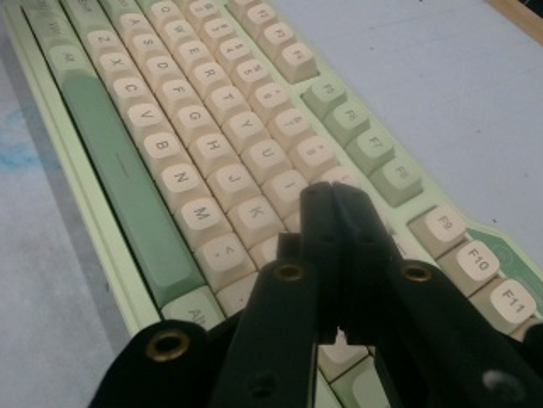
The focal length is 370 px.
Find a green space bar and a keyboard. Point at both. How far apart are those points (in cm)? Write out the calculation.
Green space bar: pixel (163, 257), depth ≈ 13.2 cm
Keyboard: pixel (202, 116), depth ≈ 16.8 cm
Difference across the image ≈ 5.9 cm
Depth difference = 16.8 − 13.2 = 3.6 cm
Total distance = √(difference across the image² + depth difference²) = √(5.9² + 3.6²) = 6.9 cm
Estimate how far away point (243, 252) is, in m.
0.14
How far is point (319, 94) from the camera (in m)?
0.18
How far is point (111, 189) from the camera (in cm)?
14.2
